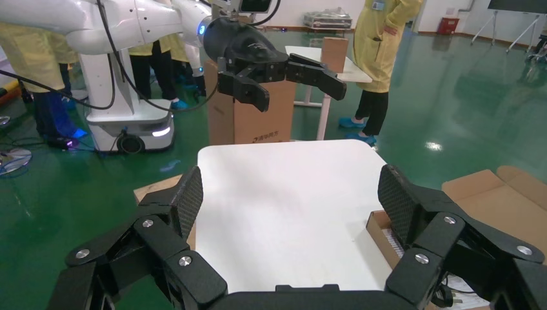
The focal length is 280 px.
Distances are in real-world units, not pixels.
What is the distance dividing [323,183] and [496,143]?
2.40 m

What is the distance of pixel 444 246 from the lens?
8.5 centimetres

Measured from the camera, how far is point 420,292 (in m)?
0.07

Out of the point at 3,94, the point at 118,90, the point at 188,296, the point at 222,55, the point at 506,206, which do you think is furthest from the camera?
the point at 3,94

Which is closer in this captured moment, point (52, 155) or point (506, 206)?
point (506, 206)

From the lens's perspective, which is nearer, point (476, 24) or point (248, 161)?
point (248, 161)

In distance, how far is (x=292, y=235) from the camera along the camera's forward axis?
60.9 centimetres

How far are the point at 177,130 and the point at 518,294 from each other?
7.932 ft

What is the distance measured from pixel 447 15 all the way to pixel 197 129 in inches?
244.63

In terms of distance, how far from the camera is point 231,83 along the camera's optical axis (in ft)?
0.98

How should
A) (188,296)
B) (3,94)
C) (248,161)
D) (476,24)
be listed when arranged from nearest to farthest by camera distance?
(188,296)
(248,161)
(3,94)
(476,24)

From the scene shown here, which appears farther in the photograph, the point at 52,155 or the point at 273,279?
the point at 52,155

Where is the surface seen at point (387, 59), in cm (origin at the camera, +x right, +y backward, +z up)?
(74.6, -186.4, 65.9)

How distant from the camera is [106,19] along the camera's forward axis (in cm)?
48.6

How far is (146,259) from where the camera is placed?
0.10 meters

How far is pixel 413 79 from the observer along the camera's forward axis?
3.73 meters

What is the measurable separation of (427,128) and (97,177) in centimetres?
270.8

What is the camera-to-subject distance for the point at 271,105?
1412mm

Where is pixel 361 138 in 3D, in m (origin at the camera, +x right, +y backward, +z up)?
(0.716, -2.335, 0.163)

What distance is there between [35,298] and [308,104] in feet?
8.35

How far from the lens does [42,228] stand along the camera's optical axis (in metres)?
1.44

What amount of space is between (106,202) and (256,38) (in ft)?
5.29

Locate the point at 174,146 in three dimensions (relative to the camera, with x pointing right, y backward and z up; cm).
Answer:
(-76.1, -212.3, 9.0)
